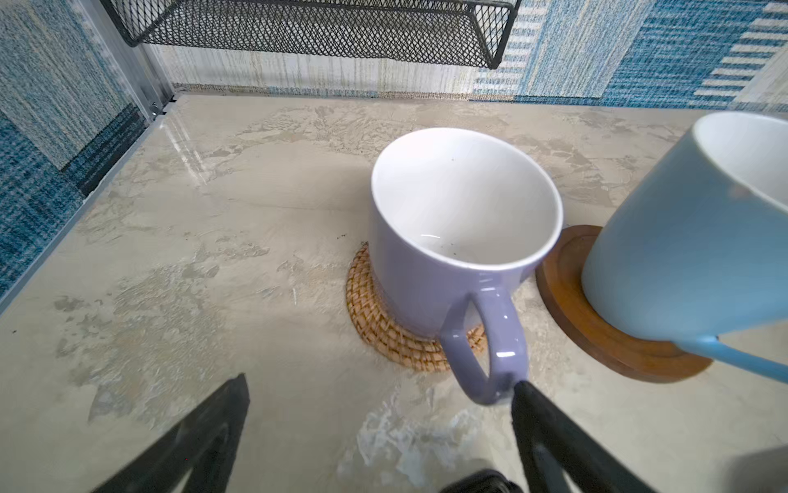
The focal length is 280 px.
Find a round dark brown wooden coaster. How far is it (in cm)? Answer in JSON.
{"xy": [597, 337], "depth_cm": 17.3}
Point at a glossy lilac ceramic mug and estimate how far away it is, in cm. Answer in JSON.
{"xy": [426, 273], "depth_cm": 10.9}
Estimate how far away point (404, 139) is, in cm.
14.6
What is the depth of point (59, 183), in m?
0.278
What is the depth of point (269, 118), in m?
0.325
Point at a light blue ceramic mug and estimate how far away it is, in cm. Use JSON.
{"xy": [682, 264], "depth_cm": 12.8}
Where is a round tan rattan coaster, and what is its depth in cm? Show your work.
Location: (384, 337)
Edges: (349, 271), (422, 370)
Size in the image = √((422 − 349)² + (370 − 271)²) = 123 px
True size ≈ 7.8 cm
Depth = focal length × true size / size in the image = 280 × 7.8 / 123 = 17.8 cm
